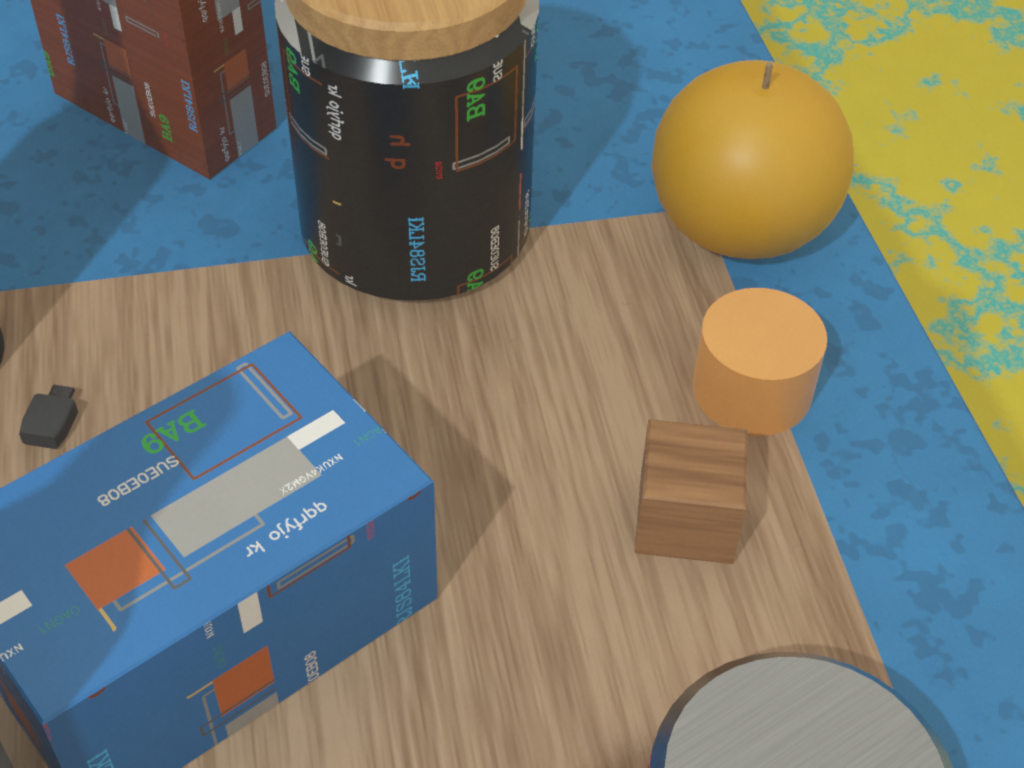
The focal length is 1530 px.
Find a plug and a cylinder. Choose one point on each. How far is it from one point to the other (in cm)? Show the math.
Plug: pixel (49, 418), depth ≈ 52.4 cm
Cylinder: pixel (758, 360), depth ≈ 51.8 cm
Gap in the image plane ≈ 24.3 cm
Depth gap = 52.4 − 51.8 = 0.6 cm
Straight-line distance = √(gap in the image plane² + depth gap²) = √(24.3² + 0.6²) = 24.3 cm
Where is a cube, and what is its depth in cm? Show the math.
Pixel: (692, 491)
Edges: (686, 558), (700, 424)
Size in pixels = √((700 − 686)² + (558 − 424)²) = 135 px
Actual size ≈ 4.4 cm
Distance = focal length × actual size ÷ size in pixels = 1530 × 4.4 ÷ 135 = 49.9 cm
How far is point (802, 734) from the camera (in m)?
0.42
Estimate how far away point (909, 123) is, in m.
1.69
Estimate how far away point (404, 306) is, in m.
0.57
